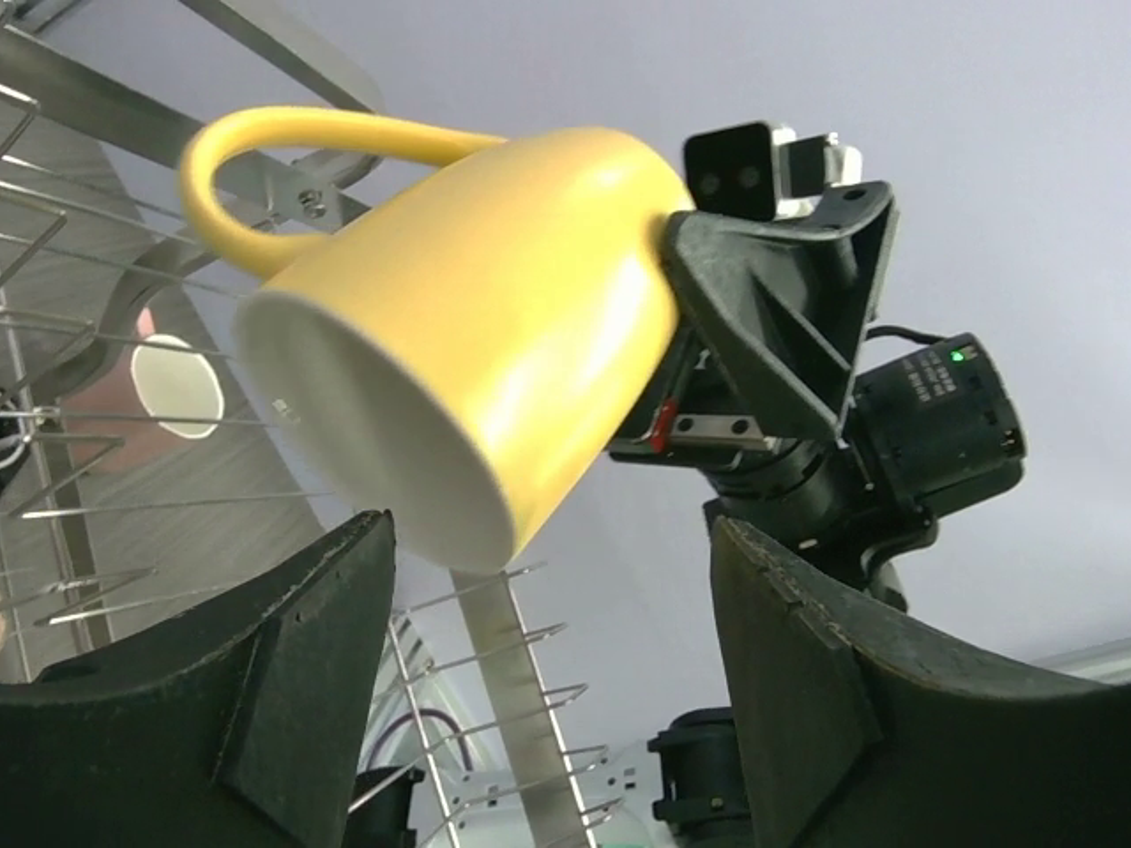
The yellow cup sits 5.7 in from the camera.
The width across the yellow cup works out to 3.6 in.
